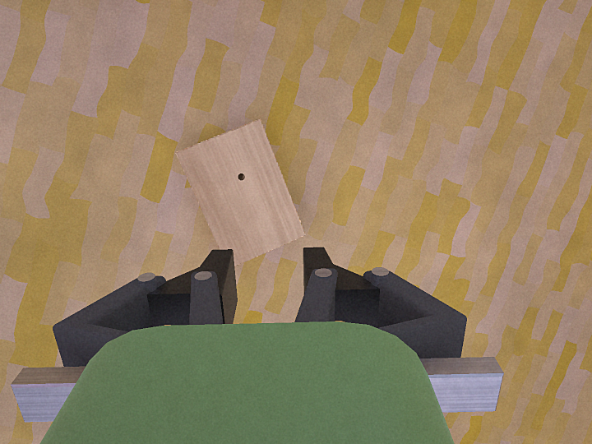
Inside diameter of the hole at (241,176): 0.004 m
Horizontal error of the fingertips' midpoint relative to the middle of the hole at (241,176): 0.020 m
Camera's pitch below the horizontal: 73 degrees
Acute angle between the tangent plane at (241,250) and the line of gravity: 90 degrees
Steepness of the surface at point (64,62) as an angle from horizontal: 0 degrees
